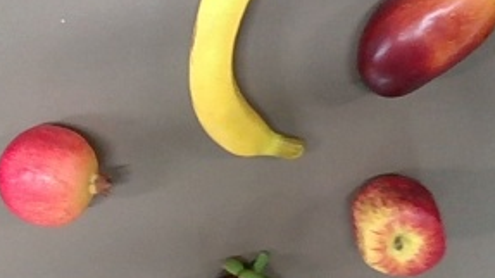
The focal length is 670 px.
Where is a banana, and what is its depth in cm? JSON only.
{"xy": [226, 116], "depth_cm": 50.2}
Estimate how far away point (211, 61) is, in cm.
48.3
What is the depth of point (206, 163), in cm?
55.2
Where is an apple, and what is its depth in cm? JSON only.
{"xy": [395, 213], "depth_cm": 48.3}
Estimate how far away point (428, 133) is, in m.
0.528
